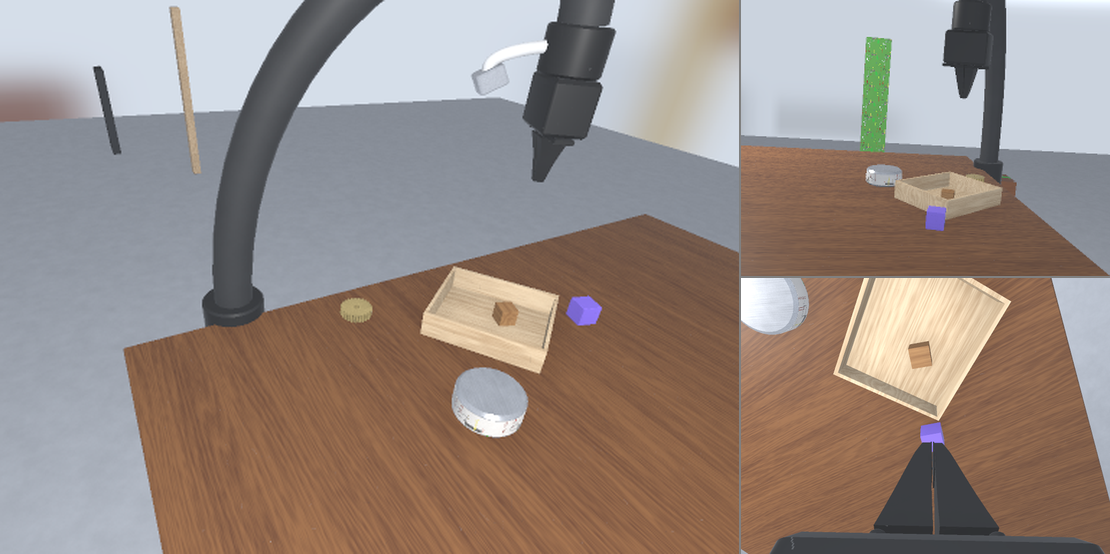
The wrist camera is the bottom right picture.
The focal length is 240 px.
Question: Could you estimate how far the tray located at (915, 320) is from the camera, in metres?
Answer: About 0.309 metres.

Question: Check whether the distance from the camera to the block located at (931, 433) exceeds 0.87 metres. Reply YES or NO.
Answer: NO

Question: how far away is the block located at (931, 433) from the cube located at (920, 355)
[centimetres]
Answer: The distance is about 12.0 centimetres.

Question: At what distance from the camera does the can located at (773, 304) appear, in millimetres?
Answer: About 273 millimetres.

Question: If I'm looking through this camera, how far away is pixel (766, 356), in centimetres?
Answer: Around 33.8 centimetres.

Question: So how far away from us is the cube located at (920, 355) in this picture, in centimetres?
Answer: Close to 30.4 centimetres.

